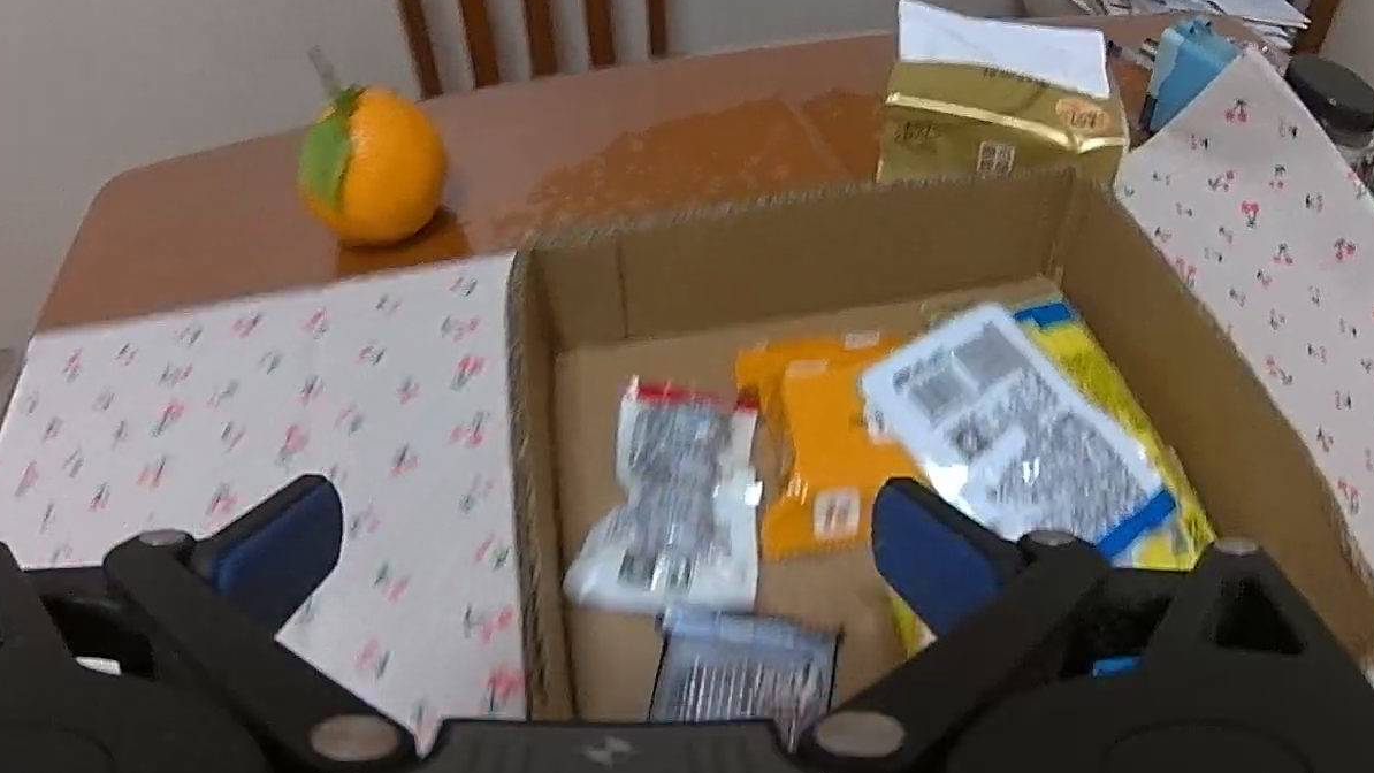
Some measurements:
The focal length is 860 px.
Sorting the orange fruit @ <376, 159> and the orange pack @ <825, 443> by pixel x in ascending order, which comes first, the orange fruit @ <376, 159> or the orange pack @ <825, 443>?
The orange fruit
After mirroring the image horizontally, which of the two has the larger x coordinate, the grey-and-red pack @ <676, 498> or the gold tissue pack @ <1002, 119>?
The grey-and-red pack
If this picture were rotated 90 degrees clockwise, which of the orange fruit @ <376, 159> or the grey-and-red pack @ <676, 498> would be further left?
The grey-and-red pack
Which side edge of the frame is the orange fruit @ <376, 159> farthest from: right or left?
Right
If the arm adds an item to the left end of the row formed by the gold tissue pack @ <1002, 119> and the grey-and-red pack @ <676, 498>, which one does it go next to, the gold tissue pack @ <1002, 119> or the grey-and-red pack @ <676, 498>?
The grey-and-red pack
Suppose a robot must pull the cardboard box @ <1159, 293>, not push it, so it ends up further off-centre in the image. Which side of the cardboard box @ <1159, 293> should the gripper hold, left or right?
Right
